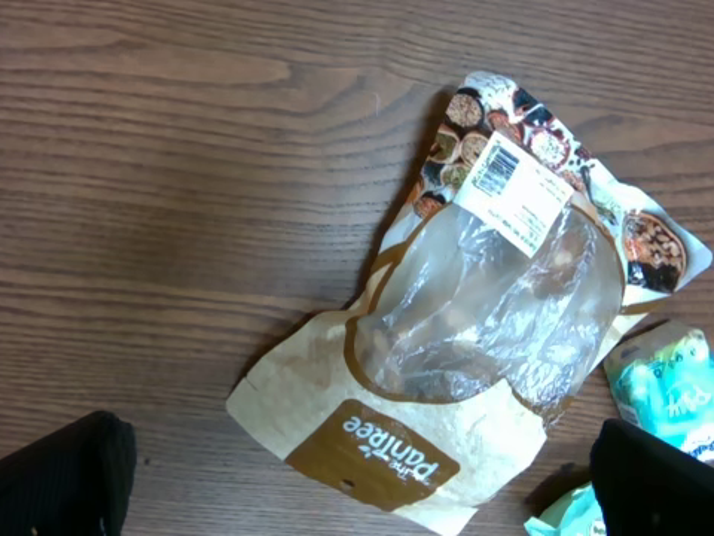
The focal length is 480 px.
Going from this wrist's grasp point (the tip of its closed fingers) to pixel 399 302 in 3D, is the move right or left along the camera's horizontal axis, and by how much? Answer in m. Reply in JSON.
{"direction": "right", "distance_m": 0.020}

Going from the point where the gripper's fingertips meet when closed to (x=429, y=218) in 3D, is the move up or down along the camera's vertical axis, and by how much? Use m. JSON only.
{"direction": "up", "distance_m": 0.057}

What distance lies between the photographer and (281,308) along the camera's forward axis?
0.262m

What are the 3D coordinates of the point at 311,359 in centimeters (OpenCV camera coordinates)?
(-2.3, 4.7, 24.6)

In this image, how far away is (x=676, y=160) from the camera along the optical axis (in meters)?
0.276

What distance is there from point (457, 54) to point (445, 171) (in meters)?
0.080

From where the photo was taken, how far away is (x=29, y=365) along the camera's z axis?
9.94 inches

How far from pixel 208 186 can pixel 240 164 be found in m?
0.020

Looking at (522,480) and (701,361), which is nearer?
(701,361)

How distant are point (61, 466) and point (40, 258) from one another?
0.211 m

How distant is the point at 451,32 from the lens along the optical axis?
0.259m

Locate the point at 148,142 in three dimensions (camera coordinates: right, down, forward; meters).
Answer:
(-0.108, -0.065, 0.249)

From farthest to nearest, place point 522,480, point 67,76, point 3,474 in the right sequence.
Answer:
1. point 522,480
2. point 67,76
3. point 3,474

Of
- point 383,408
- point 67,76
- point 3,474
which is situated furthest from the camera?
point 67,76

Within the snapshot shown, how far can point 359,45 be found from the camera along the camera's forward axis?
25.5 centimetres

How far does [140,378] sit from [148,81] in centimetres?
15.6

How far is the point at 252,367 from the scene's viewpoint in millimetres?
263

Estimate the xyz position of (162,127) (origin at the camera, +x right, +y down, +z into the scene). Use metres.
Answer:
(-0.100, -0.073, 0.249)

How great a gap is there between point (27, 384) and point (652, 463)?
0.934 ft

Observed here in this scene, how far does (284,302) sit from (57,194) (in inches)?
5.08

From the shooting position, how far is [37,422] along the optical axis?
0.255m

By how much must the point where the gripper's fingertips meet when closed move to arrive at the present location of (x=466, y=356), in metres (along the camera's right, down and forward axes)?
(0.050, 0.006, 0.126)

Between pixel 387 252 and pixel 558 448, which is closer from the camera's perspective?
pixel 387 252

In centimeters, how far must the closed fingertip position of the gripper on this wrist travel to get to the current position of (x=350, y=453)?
14.9

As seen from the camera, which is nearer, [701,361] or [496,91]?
[496,91]

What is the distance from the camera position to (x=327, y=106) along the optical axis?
256 mm

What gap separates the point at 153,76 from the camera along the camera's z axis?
0.247 m
